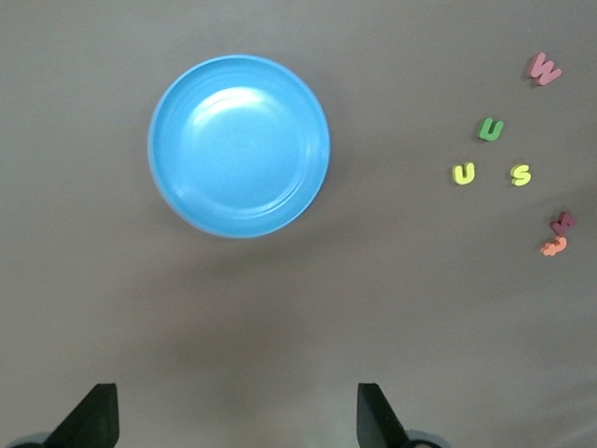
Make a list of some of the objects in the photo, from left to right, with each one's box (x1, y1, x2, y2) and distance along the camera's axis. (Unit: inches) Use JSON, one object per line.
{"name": "blue plate", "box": [148, 56, 329, 238], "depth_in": 18.2}
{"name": "yellow letter u", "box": [452, 163, 475, 185], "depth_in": 19.2}
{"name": "pink letter w", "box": [528, 52, 562, 86], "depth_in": 17.8}

